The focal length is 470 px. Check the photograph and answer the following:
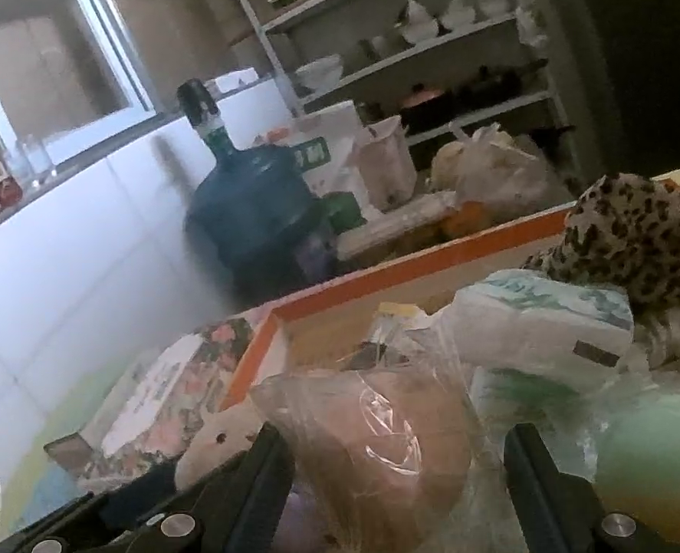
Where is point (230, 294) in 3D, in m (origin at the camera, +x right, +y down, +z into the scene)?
(-0.260, 0.039, 1.103)

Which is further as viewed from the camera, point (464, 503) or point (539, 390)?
point (539, 390)

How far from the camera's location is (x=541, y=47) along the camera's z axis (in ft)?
5.479

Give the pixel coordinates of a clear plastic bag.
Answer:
(390, 443)

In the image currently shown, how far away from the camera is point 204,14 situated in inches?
70.97

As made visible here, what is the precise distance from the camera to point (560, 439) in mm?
126

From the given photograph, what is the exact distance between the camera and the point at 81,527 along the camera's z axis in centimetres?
15.4

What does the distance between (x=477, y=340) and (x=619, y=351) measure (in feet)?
0.134

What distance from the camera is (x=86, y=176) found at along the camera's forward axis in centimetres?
79.1

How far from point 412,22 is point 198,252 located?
124.7 centimetres

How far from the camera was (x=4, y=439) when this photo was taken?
48.8cm

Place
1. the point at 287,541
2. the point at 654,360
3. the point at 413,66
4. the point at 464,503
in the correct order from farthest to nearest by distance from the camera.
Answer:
the point at 413,66, the point at 654,360, the point at 287,541, the point at 464,503

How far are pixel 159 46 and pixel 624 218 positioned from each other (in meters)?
1.674

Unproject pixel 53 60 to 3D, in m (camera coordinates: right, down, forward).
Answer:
(-0.701, -0.520, 0.896)

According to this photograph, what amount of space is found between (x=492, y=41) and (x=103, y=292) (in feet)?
5.893

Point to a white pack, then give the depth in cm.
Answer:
(543, 313), 12.0 cm

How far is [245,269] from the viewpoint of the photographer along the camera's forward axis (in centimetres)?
108.2

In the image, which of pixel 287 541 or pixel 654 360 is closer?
pixel 287 541

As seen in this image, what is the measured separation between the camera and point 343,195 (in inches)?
50.43
